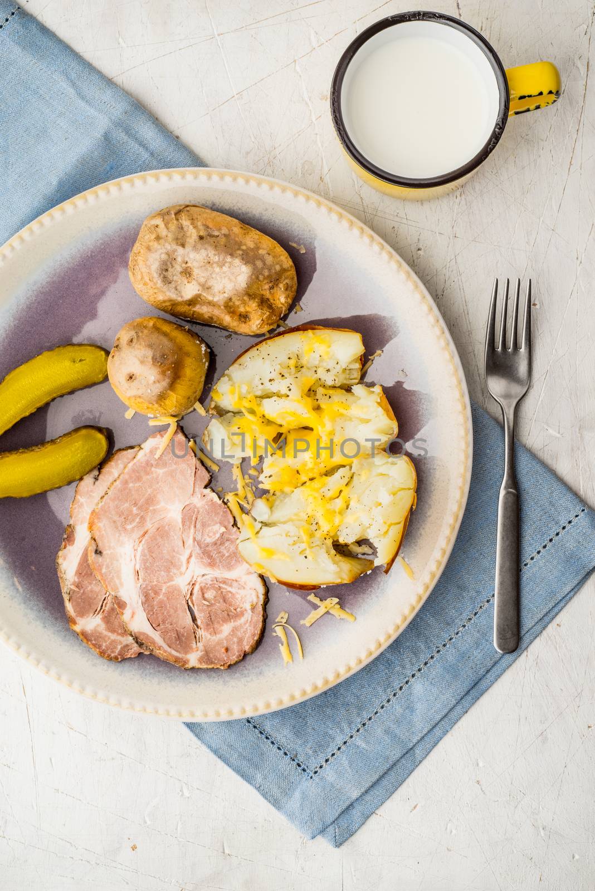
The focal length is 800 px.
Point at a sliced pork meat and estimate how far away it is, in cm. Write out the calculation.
Position in the image: (176, 561)
Opposite edges: (133, 458), (219, 666)
Apparent size = sqrt((219 - 133)^2 + (666 - 458)^2) = 225 px
Real size: about 12.0 cm
Distance = focal length * real size / apparent size = 800 * 12.0 / 225 = 42.7 cm
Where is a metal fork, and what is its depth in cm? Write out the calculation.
Position in the image: (507, 396)
Opposite edges: (507, 279), (507, 650)
Apparent size = 650 - 279 = 371 px
Real size: about 19.3 cm
Distance = focal length * real size / apparent size = 800 * 19.3 / 371 = 41.6 cm
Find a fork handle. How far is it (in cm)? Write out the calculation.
Position in the image: (508, 552)
Opposite edges: (506, 651), (513, 409)
Apparent size = sqrt((513 - 506)^2 + (651 - 409)^2) = 242 px
Real size: about 12.6 cm
Distance = focal length * real size / apparent size = 800 * 12.6 / 242 = 41.7 cm
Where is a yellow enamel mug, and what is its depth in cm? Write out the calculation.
Position in the image: (428, 102)
Opposite edges: (334, 125), (557, 69)
Apparent size = sqrt((557 - 334)^2 + (125 - 69)^2) = 230 px
Real size: about 10.9 cm
Distance = focal length * real size / apparent size = 800 * 10.9 / 230 = 37.9 cm
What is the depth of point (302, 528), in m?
0.393
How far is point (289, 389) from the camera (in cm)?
39.4
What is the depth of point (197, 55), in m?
0.426
